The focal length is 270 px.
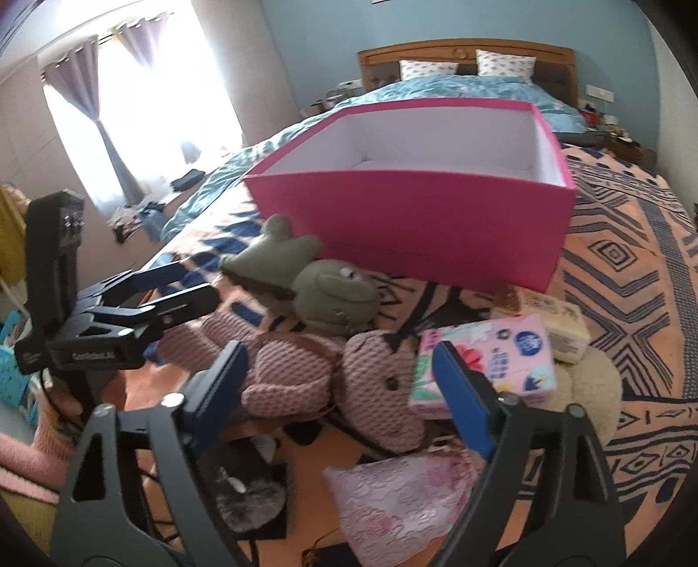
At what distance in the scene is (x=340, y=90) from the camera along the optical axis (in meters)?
2.07

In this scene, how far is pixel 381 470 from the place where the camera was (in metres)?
0.12

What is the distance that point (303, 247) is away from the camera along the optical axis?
8.54 inches

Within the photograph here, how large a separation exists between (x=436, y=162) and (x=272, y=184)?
0.26 meters

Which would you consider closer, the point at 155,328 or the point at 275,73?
the point at 155,328

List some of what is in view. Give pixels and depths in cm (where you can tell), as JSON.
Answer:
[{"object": "pink knitted plush", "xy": [306, 375], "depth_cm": 14.5}, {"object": "flowered tissue pack", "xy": [493, 362], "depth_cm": 11.2}, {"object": "green frog plush", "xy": [332, 292], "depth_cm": 18.6}, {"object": "open pink box", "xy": [415, 218], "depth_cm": 18.2}, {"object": "pink lace pouch", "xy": [402, 493]}, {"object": "yellowish pack", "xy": [554, 323], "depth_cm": 12.9}]

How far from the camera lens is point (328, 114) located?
134.1 cm

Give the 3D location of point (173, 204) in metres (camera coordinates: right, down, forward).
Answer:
(-1.296, -0.547, 1.780)

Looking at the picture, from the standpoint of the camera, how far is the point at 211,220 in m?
0.47

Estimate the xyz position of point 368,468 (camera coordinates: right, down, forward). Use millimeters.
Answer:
(17, 107, 119)

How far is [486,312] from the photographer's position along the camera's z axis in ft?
0.60

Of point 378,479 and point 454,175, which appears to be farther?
point 454,175

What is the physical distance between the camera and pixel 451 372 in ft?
0.30

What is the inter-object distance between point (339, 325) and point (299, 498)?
12.8 centimetres

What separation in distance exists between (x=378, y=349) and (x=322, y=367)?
0.03 meters

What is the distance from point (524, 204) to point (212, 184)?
1.15m

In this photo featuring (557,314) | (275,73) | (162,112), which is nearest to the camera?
(557,314)

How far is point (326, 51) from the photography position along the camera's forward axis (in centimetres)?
184.5
